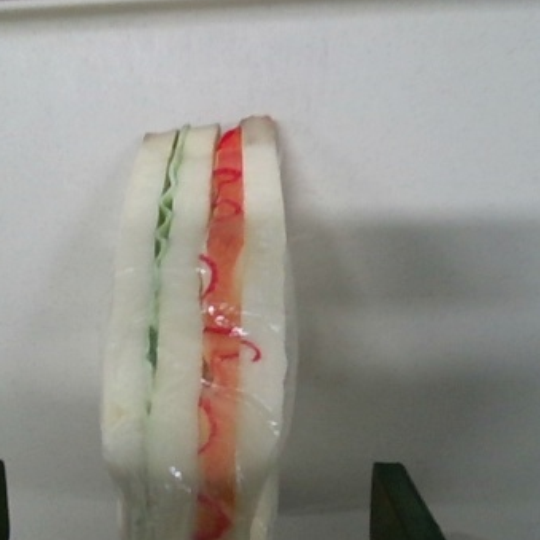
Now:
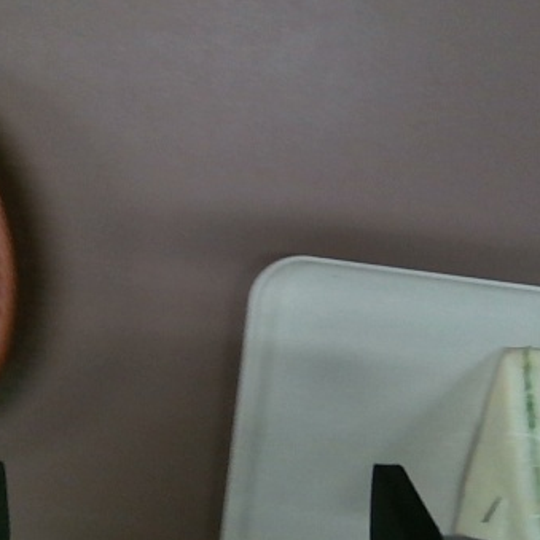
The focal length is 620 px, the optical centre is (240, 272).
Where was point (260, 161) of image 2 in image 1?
out of view
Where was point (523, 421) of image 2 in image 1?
[144, 248]
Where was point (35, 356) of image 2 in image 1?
out of view
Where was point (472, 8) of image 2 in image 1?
out of view
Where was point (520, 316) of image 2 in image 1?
[155, 69]
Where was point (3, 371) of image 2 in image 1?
out of view
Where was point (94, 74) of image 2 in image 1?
out of view
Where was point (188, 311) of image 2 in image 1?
out of view
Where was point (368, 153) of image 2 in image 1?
out of view
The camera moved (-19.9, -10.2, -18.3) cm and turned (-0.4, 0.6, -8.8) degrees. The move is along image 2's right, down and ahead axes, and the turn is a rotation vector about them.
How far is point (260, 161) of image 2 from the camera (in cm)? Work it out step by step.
Match in image 1: out of view, so can't triangulate
Estimated depth ≈ 39.1 cm
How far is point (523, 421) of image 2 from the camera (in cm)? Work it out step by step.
Match in image 1: (144, 248)
Lens distortion: small
With the camera's turn undone = (144, 248) rotated by (0.4, -0.6, 8.8) degrees = (142, 229)
Disparity in x = 142 - 523 = -381 px
Pixels from centre = 142 - 240 = -98 px
Depth = (focal length * move right - pixels from centre * move ahead) / disparity = (620 * (-19.9) - (-98) * (-18.3)) / (-381) = (-12338 - 1793.4) / (-381) = -14131.4 / (-381) = 37.1 cm
